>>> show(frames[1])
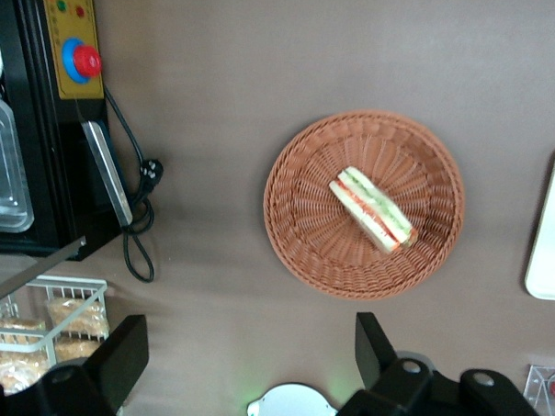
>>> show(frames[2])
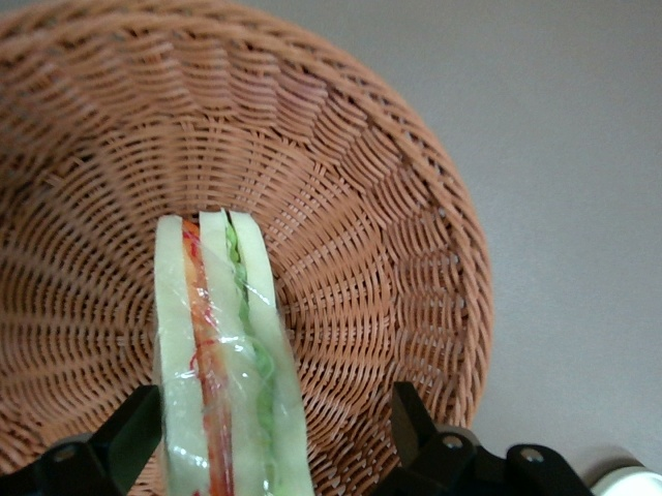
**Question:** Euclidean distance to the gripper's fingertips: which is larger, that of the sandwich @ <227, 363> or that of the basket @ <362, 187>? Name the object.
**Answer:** basket

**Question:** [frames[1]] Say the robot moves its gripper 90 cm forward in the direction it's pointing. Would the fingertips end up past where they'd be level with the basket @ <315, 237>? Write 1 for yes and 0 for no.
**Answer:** 1

